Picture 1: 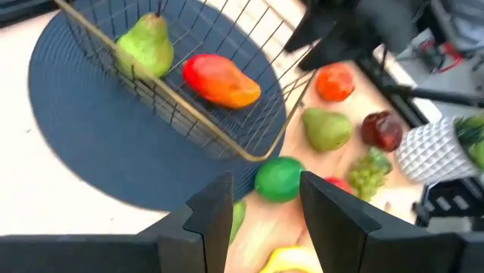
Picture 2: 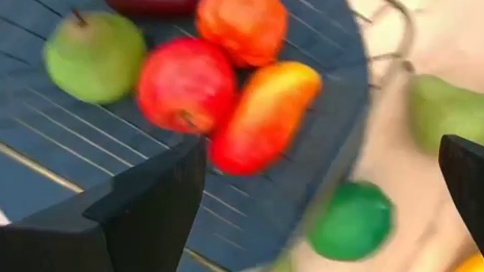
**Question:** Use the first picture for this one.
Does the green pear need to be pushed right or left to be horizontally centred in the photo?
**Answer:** left

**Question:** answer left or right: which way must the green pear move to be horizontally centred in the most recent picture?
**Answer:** right

